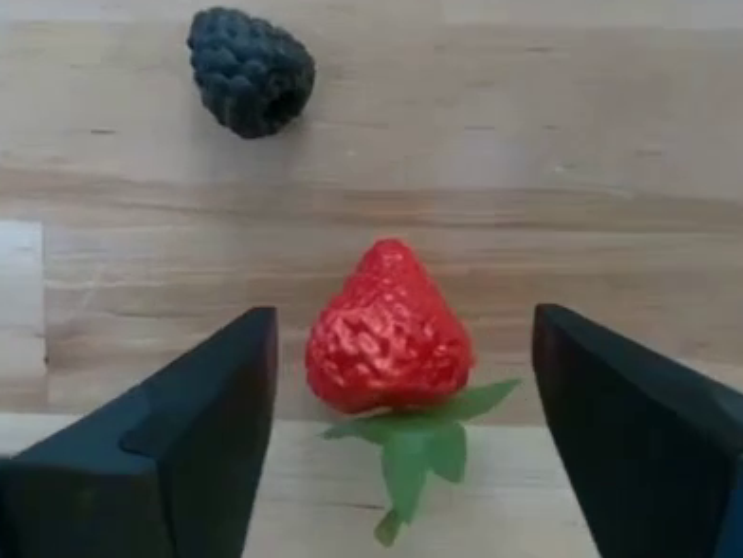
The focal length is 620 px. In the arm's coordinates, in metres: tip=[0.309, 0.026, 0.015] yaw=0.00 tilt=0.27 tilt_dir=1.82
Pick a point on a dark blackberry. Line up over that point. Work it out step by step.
Dark blackberry: at (253, 63)
Where the gripper would land: (414, 327)
Offset right in the picture ≈ -0.031 m
Offset up in the picture ≈ 0.048 m
Picture right, in the arm's axes = (cos(yaw), sin(yaw)) = (cos(0.00), sin(0.00)) = (1.000, 0.000)
Picture up, in the arm's axes = (-sin(yaw), cos(yaw)) = (0.000, 1.000)
Move = offset right × picture right + offset up × picture up = -0.031 × (1.000, 0.000) + 0.048 × (0.000, 1.000) = (-0.031, 0.048) m
New position = tip + move = (0.309, 0.026) + (-0.031, 0.048) = (0.278, 0.074) m
Distance to move = √((-0.031)² + 0.048²) = 0.057 m
Lined up to begin with (within 0.02 m)? 0.057 ≥ 0.02, so no
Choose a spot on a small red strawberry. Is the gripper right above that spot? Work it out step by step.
Small red strawberry: at (391, 346)
Where the gripper would land: (414, 327)
Offset right in the picture ≈ -0.005 m
Offset up in the picture ≈ -0.003 m
Picture right, in the arm's axes = (cos(yaw), sin(yaw)) = (cos(0.00), sin(0.00)) = (1.000, 0.000)
Picture up, in the arm's axes = (-sin(yaw), cos(yaw)) = (0.000, 1.000)
Move = offset right × picture right + offset up × picture up = -0.005 × (1.000, 0.000) + (-0.003) × (0.000, 1.000) = (-0.005, -0.003) m
New position = tip + move = (0.309, 0.026) + (-0.005, -0.003) = (0.304, 0.023) m
Distance to move = √((-0.005)² + (-0.003)²) = 0.006 m
Lined up (within 0.02 m)? 0.006 < 0.02, so yes
